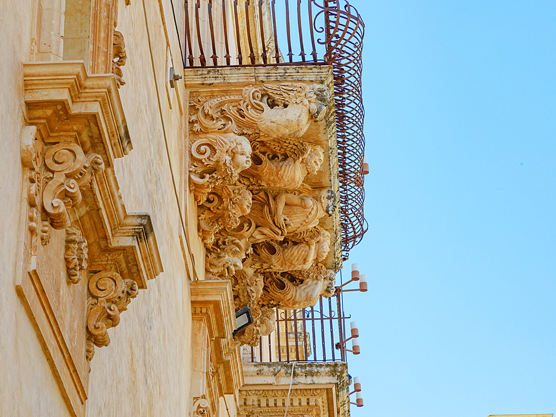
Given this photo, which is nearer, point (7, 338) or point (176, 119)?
point (7, 338)

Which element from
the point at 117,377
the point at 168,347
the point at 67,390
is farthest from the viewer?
the point at 168,347

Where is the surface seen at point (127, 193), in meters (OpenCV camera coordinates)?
(-0.72, -0.07, 4.79)

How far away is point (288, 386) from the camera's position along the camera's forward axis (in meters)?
12.4

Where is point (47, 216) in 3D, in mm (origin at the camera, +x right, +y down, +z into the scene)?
(-742, 24, 3229)

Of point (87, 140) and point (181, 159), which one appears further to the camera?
point (181, 159)

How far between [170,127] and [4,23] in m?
3.71

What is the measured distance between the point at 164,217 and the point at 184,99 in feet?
5.75

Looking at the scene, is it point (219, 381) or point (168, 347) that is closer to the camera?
point (168, 347)

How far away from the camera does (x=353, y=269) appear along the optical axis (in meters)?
13.9

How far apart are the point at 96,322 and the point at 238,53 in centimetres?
463

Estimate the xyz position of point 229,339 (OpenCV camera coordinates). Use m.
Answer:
(-0.39, 1.07, 8.18)

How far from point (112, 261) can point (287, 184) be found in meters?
4.77

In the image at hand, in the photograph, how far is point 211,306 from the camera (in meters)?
7.58

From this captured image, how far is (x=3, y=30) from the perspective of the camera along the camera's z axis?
3.08 metres

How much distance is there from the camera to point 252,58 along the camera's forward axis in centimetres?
780

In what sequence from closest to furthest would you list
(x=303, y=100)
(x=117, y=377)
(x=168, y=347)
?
(x=117, y=377) → (x=168, y=347) → (x=303, y=100)

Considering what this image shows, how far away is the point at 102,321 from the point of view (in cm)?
381

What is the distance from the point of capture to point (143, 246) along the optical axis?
3792mm

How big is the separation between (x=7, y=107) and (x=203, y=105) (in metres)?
4.72

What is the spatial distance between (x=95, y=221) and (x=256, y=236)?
5423 millimetres

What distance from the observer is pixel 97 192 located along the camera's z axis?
11.5 feet

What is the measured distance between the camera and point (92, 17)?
12.8 feet
